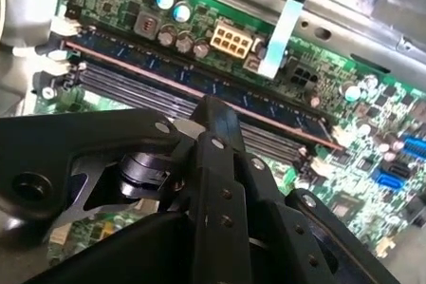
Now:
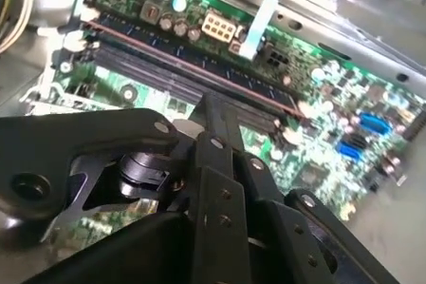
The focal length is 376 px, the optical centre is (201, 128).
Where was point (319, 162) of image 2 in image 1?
[352, 193]
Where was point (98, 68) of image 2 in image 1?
[86, 93]
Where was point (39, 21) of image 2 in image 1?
[14, 39]
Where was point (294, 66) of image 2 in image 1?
[323, 83]
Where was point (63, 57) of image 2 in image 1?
[43, 82]
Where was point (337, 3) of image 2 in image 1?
[373, 5]
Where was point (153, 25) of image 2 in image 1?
[150, 40]
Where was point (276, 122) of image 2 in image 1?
[302, 149]
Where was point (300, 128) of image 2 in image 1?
[330, 156]
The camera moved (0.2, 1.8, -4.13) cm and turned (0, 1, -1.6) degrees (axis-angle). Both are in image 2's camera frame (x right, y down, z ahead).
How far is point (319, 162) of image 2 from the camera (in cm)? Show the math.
In image 1: (352, 193)
Lens distortion: small
Corrected for the turn = (352, 193) rotated by (0, -1, 1.6) degrees = (343, 197)
Shift in y = 197 - 162 = 35 px
Pixels from centre = 197 - 128 = 69 px
Depth = (focal length * move down - pixels from centre * move ahead) / shift = (376 * 1.8 - 69 * (-4.13)) / 35 = (676.8 - (-284.97)) / 35 = 961.77 / 35 = 27.5 cm
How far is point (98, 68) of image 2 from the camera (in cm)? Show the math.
In image 1: (86, 93)
Lens distortion: small
Corrected for the turn = (86, 93) rotated by (0, -1, 1.6) degrees = (80, 90)
Shift in y = 90 - 68 = 22 px
Pixels from centre = 90 - 128 = -38 px
Depth = (focal length * move down - pixels from centre * move ahead) / shift = (376 * 1.8 - (-38) * (-4.13)) / 22 = (676.8 - 156.94) / 22 = 519.86 / 22 = 23.6 cm
